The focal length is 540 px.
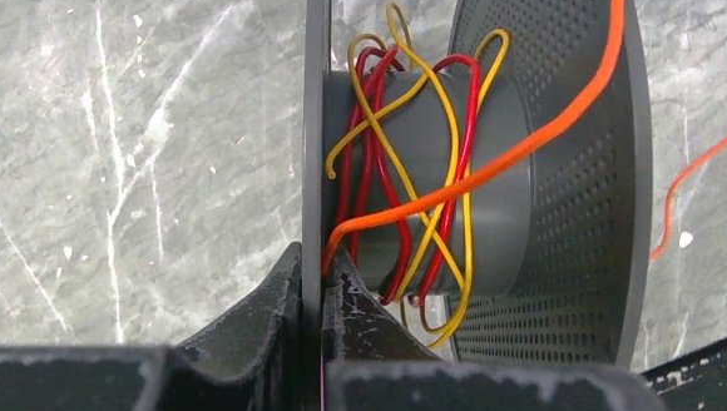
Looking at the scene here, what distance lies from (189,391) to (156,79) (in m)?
0.311

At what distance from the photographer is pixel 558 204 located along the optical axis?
147 mm

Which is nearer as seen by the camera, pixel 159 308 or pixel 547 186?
pixel 547 186

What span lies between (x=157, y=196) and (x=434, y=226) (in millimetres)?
219

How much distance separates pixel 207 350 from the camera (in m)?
0.077

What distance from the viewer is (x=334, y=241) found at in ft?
0.447

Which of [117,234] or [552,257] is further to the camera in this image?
[117,234]

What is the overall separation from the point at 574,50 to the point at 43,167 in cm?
30.2

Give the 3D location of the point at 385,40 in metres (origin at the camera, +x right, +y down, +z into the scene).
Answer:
(0.013, -0.100, 0.327)

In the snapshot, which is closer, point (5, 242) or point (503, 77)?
point (503, 77)

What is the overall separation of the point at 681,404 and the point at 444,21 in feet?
0.970

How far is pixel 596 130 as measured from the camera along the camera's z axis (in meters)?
0.128

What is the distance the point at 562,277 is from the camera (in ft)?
0.475

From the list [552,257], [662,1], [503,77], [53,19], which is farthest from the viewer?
[662,1]

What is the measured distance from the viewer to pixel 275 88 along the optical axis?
0.323 metres

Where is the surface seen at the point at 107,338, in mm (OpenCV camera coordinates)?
(-157, 82, 328)

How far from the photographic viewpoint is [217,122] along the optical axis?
32.2cm

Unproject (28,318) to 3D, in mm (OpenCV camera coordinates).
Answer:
(-204, 69, 322)

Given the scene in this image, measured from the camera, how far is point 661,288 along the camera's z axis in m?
0.360

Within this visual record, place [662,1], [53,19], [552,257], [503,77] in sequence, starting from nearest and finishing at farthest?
[552,257]
[503,77]
[53,19]
[662,1]

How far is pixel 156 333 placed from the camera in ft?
1.084

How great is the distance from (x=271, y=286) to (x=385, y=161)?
6.3 centimetres
